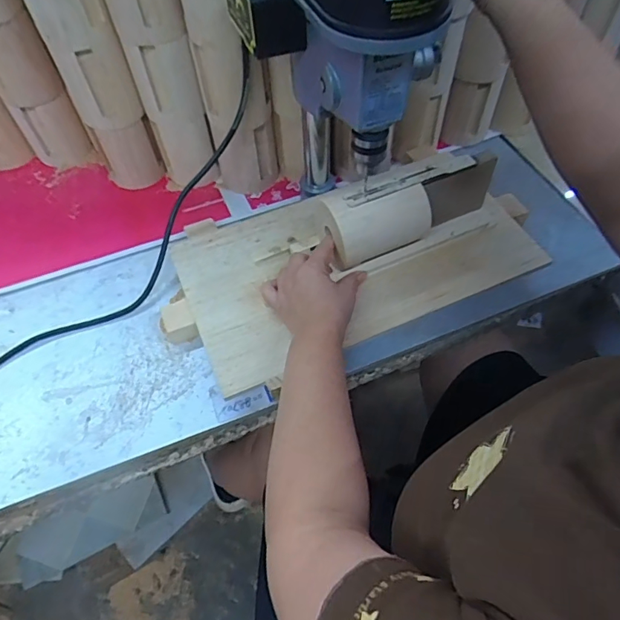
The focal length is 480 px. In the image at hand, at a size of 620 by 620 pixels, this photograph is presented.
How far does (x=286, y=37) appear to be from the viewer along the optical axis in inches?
14.06

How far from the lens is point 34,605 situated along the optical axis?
97.6cm

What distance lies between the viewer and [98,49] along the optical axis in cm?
50.6

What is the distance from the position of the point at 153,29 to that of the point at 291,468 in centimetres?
44.4

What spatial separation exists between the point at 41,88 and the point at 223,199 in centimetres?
25.7

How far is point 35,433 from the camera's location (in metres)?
0.472

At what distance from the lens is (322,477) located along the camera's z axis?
0.335 meters

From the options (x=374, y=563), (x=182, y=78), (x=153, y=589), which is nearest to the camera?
(x=374, y=563)

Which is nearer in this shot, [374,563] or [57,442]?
[374,563]

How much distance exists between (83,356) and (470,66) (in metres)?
0.578

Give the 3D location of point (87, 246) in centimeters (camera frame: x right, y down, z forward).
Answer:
(-29.2, -8.3, 62.8)

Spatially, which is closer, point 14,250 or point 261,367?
point 261,367

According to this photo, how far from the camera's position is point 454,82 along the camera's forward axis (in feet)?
2.024

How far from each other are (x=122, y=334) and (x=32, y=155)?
0.344 m

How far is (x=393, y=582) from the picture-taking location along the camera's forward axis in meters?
0.222

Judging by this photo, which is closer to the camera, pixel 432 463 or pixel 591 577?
pixel 591 577

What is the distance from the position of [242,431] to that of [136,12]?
436mm

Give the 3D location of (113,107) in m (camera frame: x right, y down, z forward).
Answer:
(-0.228, -0.236, 0.556)

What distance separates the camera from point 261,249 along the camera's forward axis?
55.3 centimetres

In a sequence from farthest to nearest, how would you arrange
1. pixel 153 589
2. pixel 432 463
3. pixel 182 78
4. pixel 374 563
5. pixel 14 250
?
pixel 153 589
pixel 14 250
pixel 182 78
pixel 432 463
pixel 374 563

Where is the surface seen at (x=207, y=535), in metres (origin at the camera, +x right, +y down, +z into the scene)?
(-0.222, 0.488, 1.035)

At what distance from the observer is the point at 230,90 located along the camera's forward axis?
517mm

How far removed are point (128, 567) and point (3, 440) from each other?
614mm
